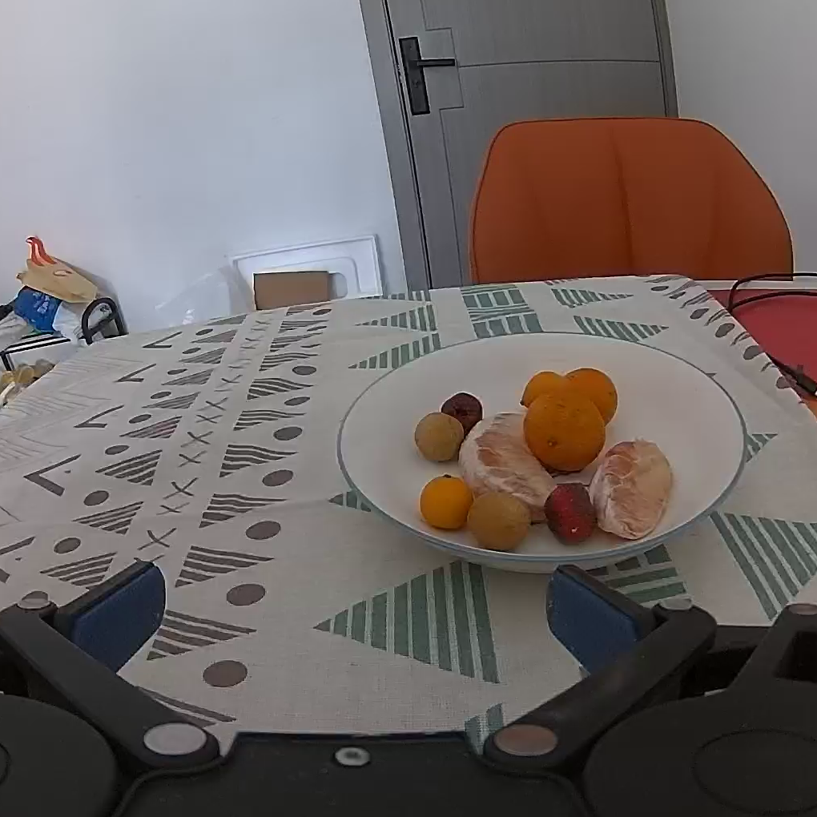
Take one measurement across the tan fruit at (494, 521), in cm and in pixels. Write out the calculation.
Physical size ≈ 2.7 cm
Endpoints: (468, 521), (530, 521)
Size in pixels = 530 - 468 = 62 px
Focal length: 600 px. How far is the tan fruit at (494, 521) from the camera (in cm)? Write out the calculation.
Distance from the camera = focal length × physical size / size in pixels = 600 × 2.7 / 62 = 26.1 cm
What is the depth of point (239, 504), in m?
0.33
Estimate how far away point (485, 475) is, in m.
0.28
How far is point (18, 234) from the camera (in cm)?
186.3
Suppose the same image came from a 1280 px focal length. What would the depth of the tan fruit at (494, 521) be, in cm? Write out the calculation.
Distance from the camera = focal length × physical size / size in pixels = 1280 × 2.7 / 62 = 55.7 cm
